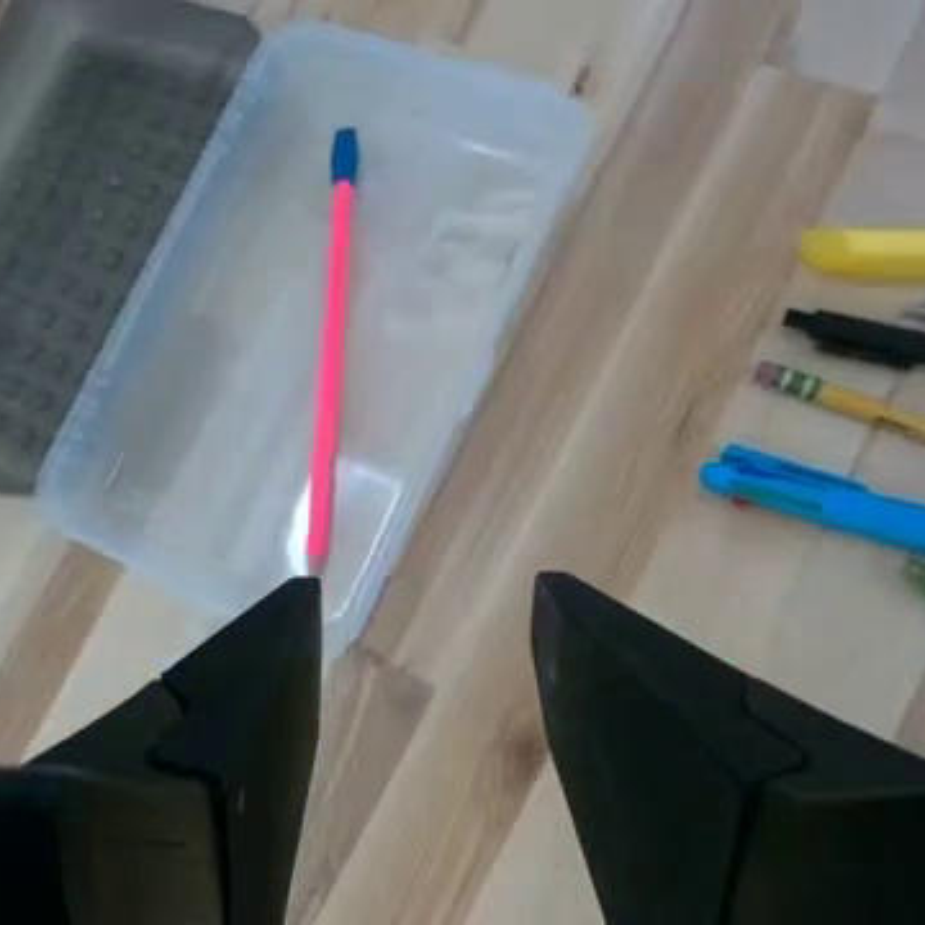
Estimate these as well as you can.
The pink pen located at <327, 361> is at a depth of 12.5 in.
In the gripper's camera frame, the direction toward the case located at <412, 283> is up.
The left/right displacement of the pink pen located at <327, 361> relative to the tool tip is 0.8 in left.
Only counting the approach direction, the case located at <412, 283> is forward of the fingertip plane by 9.2 in.
